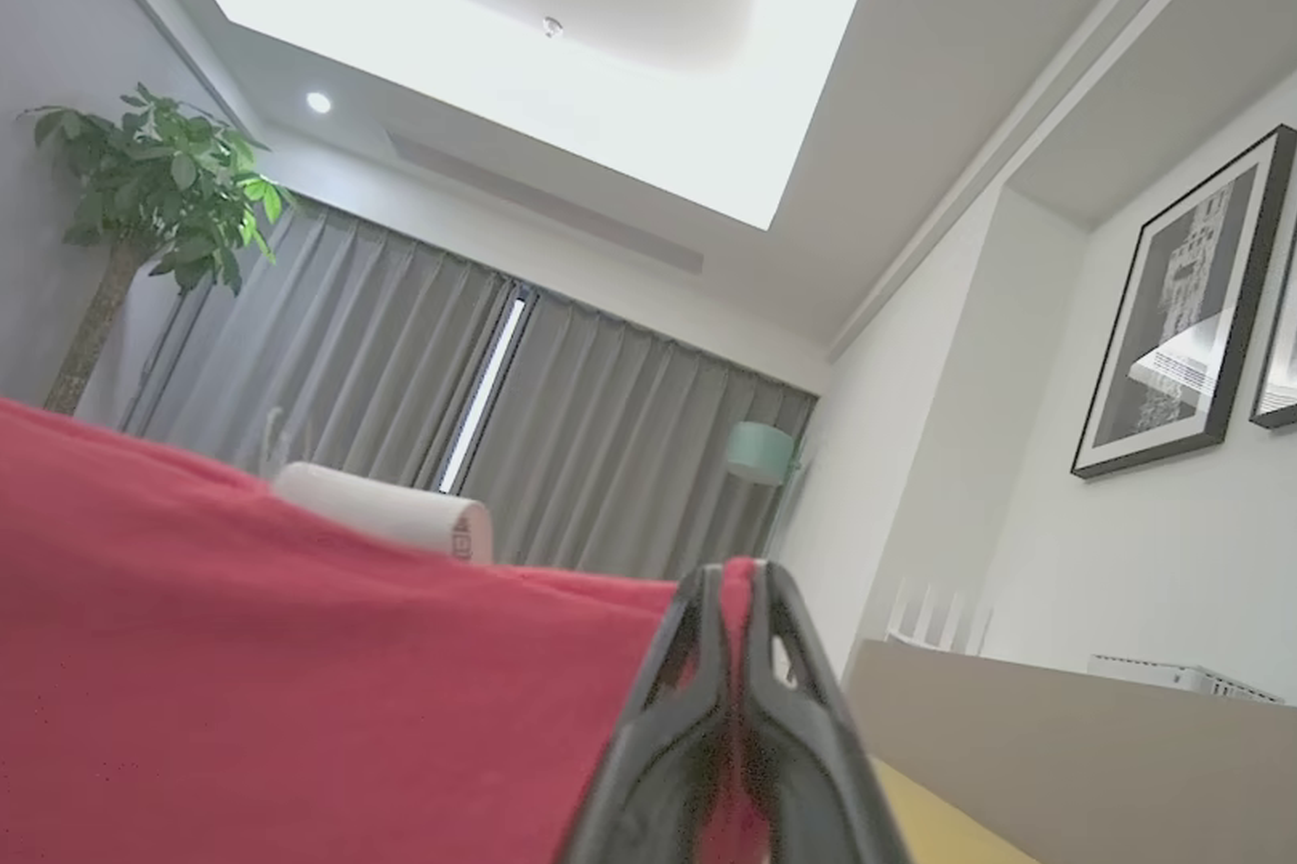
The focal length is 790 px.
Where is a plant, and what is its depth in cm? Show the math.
Location: (175, 191)
Endpoints: (120, 256), (183, 110)
Apparent span = √((183 − 120)² + (256 − 110)²) = 159 px
Actual span ≈ 60.2 cm
Distance from the camera = focal length × actual span ÷ apparent span = 790 × 60.2 ÷ 159 = 299.1 cm
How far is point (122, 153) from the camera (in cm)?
268.7
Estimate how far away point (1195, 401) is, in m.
1.350
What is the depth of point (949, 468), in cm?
198.1
